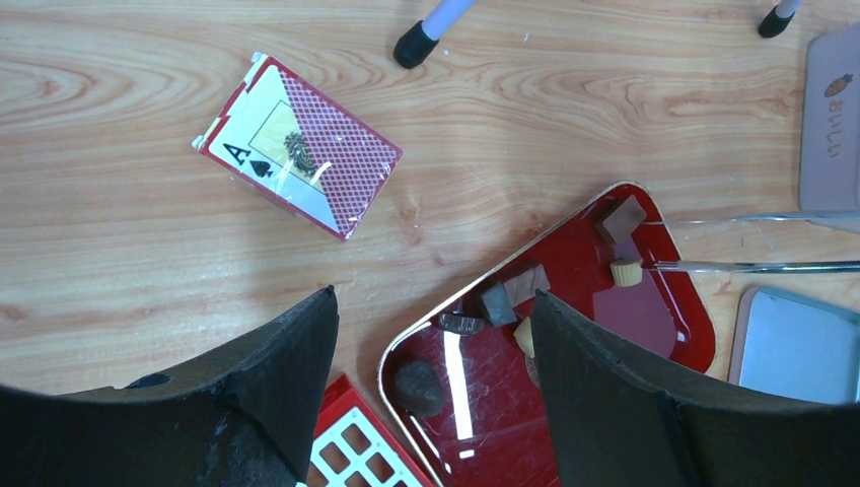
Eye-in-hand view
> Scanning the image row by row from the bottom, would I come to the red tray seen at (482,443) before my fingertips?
Yes.
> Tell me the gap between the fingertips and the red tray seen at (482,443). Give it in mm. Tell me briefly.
I estimate 183 mm.
